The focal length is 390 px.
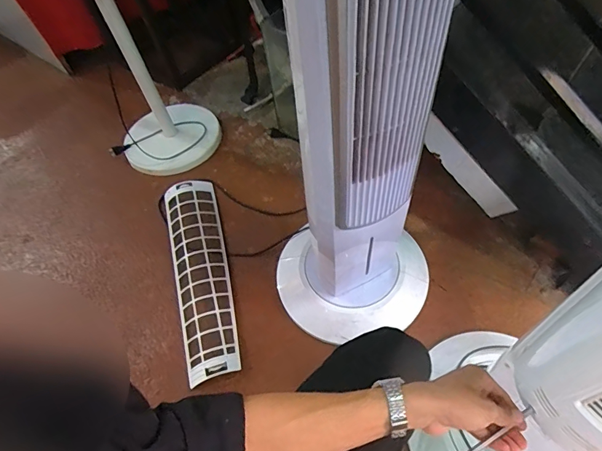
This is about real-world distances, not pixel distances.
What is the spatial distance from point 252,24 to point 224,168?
53.8cm

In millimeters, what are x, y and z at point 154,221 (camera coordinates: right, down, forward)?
(-395, -11, 1087)

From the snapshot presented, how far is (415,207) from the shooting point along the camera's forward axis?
0.979m

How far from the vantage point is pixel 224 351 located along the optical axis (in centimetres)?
82.5

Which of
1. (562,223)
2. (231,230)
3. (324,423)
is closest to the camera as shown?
(324,423)

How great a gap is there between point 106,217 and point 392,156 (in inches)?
35.45

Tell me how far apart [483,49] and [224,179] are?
745 mm

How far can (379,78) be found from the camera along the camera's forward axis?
0.395 meters

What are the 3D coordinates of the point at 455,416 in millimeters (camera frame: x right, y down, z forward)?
(161, 200, 405)

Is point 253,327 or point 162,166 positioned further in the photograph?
point 162,166

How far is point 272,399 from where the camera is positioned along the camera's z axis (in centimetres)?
41.0

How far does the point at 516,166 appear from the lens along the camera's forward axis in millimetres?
895

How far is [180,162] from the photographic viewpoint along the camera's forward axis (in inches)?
47.12

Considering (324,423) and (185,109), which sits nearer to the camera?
(324,423)

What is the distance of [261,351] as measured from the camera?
0.872m

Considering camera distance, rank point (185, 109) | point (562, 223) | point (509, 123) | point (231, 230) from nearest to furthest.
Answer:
point (509, 123), point (562, 223), point (231, 230), point (185, 109)

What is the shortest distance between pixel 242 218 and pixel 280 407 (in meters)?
0.730

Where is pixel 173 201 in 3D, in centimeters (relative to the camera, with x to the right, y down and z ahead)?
(-34.2, -6.5, 107.9)

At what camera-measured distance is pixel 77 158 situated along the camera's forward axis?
4.218 ft

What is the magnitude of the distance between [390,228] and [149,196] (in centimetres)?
74.3

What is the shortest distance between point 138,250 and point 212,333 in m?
0.342

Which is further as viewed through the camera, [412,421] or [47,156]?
[47,156]

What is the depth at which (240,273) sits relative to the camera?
0.978 meters
